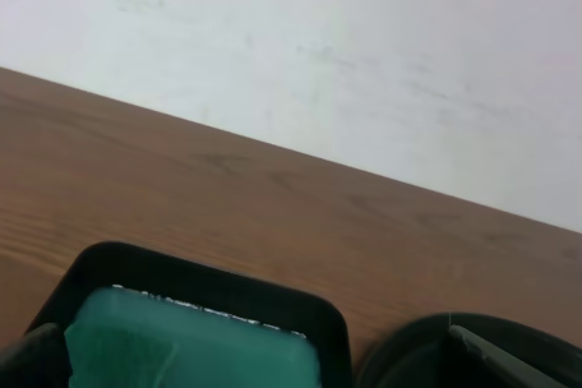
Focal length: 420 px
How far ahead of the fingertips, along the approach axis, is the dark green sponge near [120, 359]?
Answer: 4.6 inches
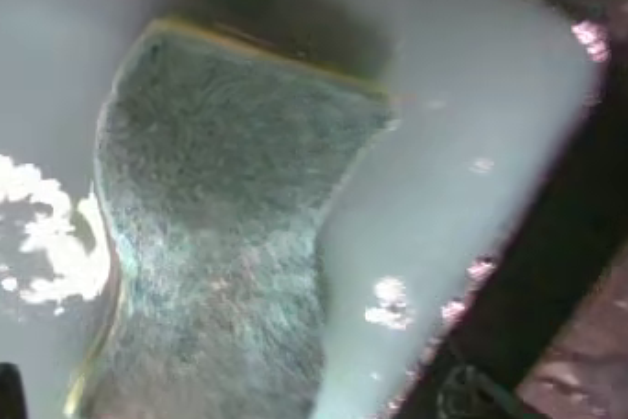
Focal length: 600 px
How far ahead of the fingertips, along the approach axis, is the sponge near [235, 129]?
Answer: 2.6 inches
